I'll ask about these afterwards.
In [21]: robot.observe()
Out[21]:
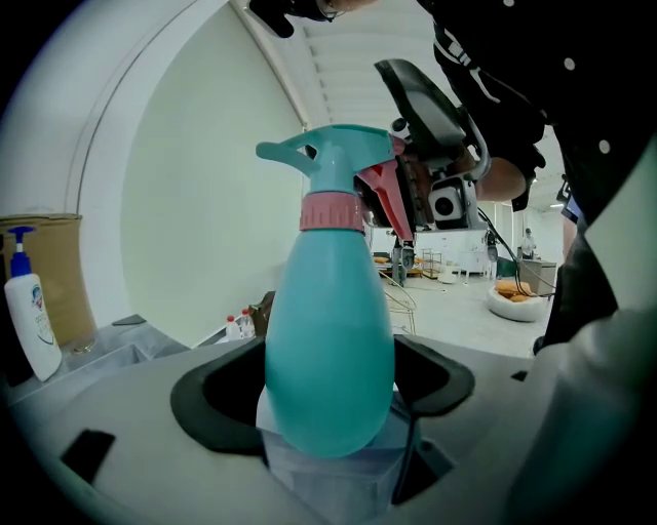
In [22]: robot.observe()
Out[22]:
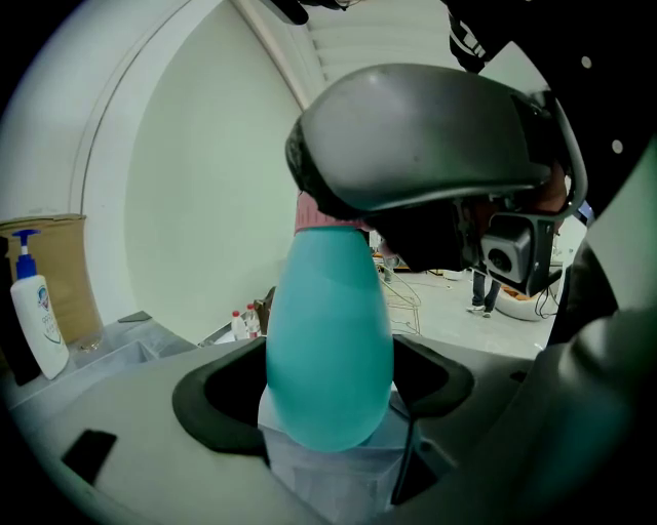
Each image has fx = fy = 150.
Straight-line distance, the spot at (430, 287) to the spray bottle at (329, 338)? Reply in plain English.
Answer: The actual distance between the spot at (430, 287) and the spray bottle at (329, 338) is close to 365.7 cm.
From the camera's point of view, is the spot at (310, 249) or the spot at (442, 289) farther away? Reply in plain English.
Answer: Of the spot at (442, 289) and the spot at (310, 249), the more distant from the viewpoint is the spot at (442, 289).
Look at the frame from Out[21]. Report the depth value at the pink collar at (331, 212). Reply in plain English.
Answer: Looking through the camera, the pink collar at (331, 212) is about 8.7 cm away.
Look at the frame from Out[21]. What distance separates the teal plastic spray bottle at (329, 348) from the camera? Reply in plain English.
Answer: The range from the camera to the teal plastic spray bottle at (329, 348) is 7.1 cm.
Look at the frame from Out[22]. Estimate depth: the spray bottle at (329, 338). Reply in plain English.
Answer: The spray bottle at (329, 338) sits 7.0 cm from the camera.
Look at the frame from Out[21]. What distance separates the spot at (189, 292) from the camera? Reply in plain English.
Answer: In camera coordinates, the spot at (189, 292) has a depth of 51.6 cm.
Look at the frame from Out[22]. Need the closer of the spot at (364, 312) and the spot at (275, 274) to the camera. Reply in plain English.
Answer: In the depth comparison of the spot at (364, 312) and the spot at (275, 274), the closer one is the spot at (364, 312).
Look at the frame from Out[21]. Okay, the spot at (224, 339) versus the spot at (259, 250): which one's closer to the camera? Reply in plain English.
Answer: Checking the spot at (224, 339) against the spot at (259, 250), the one with less depth is the spot at (224, 339).
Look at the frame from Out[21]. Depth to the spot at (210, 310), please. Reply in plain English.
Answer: The image puts the spot at (210, 310) at a depth of 62.7 cm.
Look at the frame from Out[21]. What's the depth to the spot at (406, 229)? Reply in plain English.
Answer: The spot at (406, 229) lies at roughly 13.1 cm from the camera.
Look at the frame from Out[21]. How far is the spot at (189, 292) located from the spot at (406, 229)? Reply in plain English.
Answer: The vector from the spot at (189, 292) to the spot at (406, 229) has a length of 77.6 cm.
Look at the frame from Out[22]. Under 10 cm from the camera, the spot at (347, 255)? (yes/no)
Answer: Yes.
